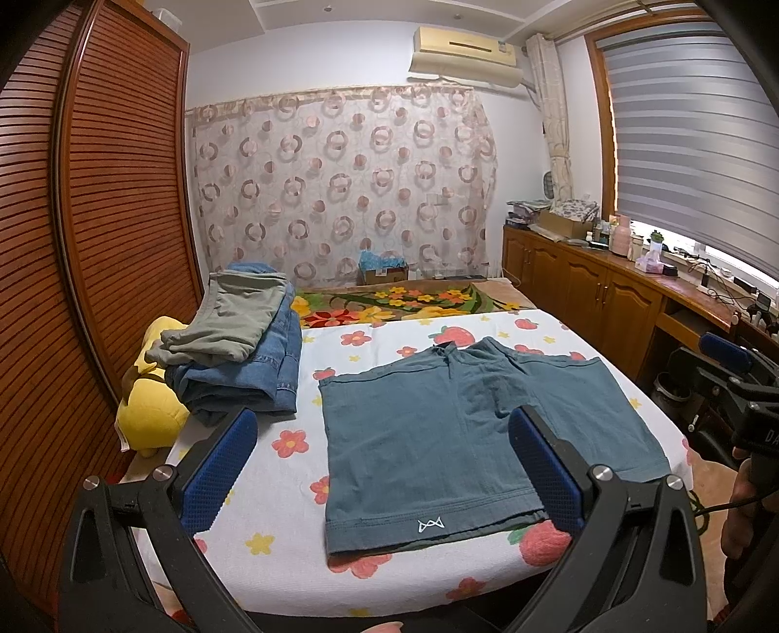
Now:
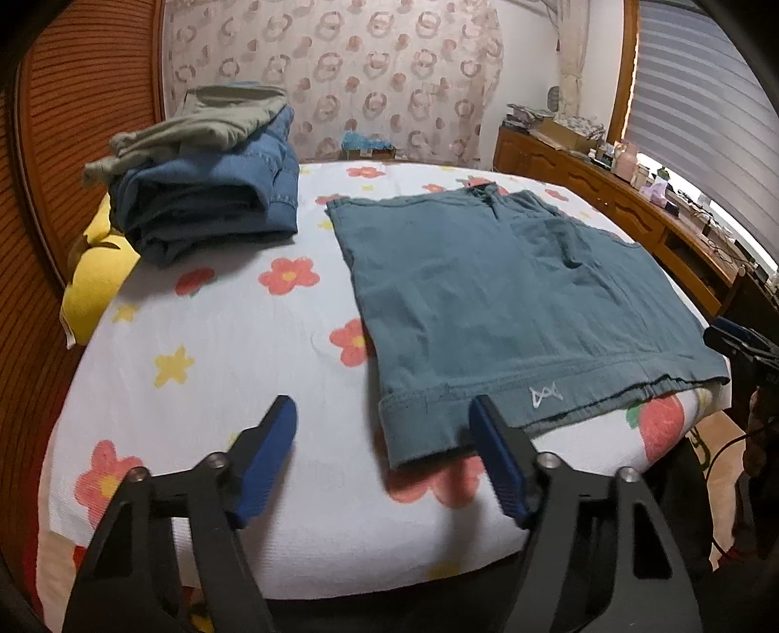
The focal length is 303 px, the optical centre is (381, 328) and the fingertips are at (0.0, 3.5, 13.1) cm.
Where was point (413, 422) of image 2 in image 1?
[338, 535]
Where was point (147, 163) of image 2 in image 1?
[191, 362]
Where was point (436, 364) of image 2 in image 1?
[364, 505]
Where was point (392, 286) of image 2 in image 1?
[348, 455]
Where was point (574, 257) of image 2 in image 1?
[504, 407]
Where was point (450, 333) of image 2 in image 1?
[378, 486]
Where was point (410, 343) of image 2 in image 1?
[348, 494]
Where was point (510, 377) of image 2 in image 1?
[407, 514]
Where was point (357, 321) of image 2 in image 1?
[326, 477]
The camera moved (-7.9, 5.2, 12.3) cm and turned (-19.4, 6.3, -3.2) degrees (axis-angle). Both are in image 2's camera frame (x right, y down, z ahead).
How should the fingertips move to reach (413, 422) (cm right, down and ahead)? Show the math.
Same point in image 1: (338, 535)
Lens distortion: too large to triangulate
Estimated depth ≈ 11.9 cm
Right of the camera = (x − centre x) × depth / focal length = (413 − 381) × 11.9 / 303 = 1.3 cm
Down from the camera = (y − centre y) × depth / focal length = (422 − 328) × 11.9 / 303 = 3.7 cm
Offset = (right, down, depth) − fingertips = (1.3, 3.7, 11.9) − (0.0, 3.5, 13.1) = (1.3, 0.2, -1.2) cm
Would the fingertips close on that exact spot? yes
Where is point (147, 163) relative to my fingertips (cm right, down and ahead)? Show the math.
Same point in image 1: (191, 362)
Lens distortion: too large to triangulate
Estimated depth ≈ 14.6 cm
Right of the camera ≈ -17.3 cm
Down from the camera ≈ -12.2 cm
Offset = (right, down, depth) − fingertips = (-17.3, -12.2, 14.6) − (0.0, 3.5, 13.1) = (-17.3, -15.7, 1.5) cm
Would the fingertips close on that exact spot? no
